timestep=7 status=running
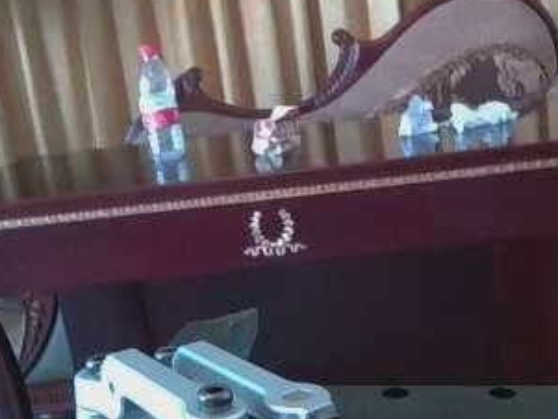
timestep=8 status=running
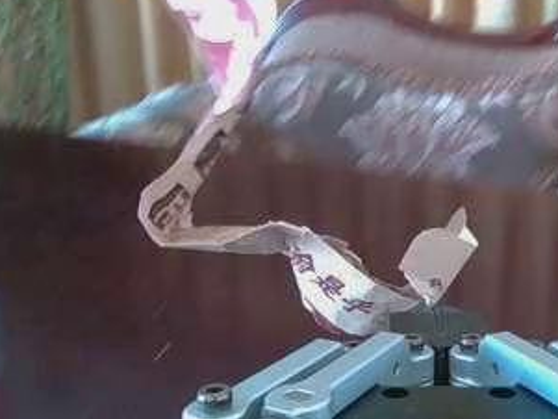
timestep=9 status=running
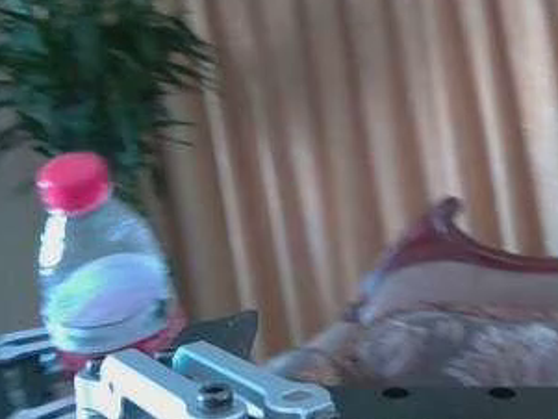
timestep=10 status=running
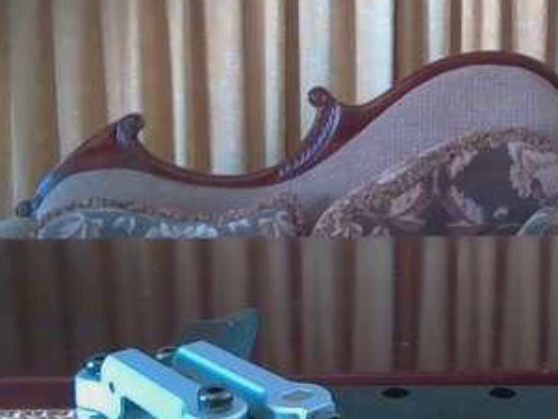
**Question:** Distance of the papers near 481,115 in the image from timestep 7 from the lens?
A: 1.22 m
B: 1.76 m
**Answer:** A: 1.22 m

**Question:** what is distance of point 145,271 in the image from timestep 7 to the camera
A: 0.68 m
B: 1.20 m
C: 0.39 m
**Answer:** B: 1.20 m

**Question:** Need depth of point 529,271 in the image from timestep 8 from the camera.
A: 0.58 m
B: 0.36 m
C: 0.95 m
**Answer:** B: 0.36 m

